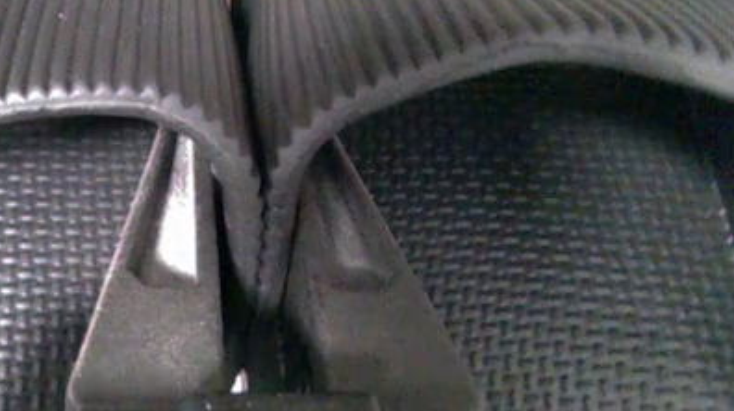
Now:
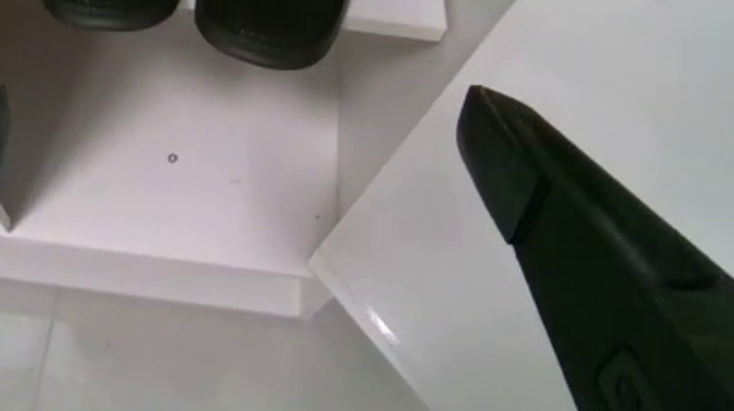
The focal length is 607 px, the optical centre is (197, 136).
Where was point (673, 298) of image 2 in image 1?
on the gripper
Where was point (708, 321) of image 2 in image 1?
on the gripper
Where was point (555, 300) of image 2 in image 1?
on the gripper
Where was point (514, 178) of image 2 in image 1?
on the gripper
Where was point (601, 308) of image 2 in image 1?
on the gripper
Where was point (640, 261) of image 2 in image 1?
on the gripper
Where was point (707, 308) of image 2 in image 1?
on the gripper
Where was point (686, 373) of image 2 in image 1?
on the gripper
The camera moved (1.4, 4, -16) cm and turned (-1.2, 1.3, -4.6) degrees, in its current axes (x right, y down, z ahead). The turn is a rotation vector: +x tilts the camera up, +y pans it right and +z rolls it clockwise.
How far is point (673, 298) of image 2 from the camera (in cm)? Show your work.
Same point in image 1: it moves with the camera, so can't triangulate
Estimated depth ≈ 7.4 cm
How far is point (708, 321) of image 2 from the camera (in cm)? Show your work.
Same point in image 1: it moves with the camera, so can't triangulate
Estimated depth ≈ 7.2 cm
